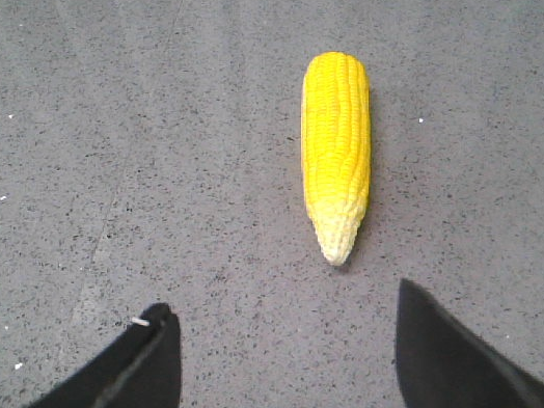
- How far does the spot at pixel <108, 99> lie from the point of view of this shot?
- 0.437 m.
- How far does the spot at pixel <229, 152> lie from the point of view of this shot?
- 0.392 m.
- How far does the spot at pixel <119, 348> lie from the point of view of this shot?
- 0.092 m.
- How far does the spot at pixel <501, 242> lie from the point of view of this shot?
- 0.329 m.
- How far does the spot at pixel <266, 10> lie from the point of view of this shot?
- 0.522 m.
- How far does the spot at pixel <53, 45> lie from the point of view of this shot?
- 0.492 m.
